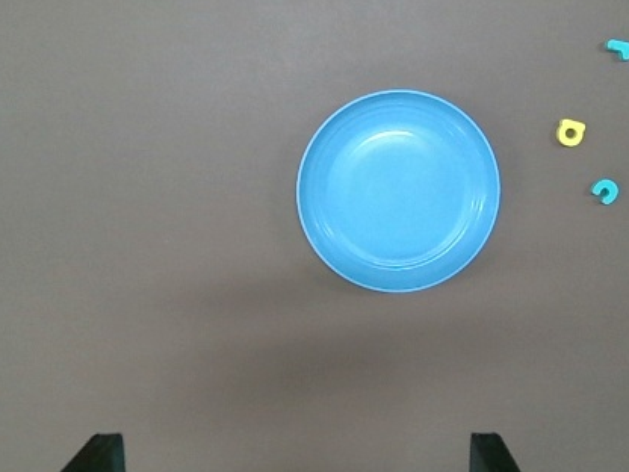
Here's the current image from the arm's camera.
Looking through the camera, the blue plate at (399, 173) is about 58.2cm away.
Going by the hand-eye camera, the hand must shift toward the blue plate up.
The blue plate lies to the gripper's right.
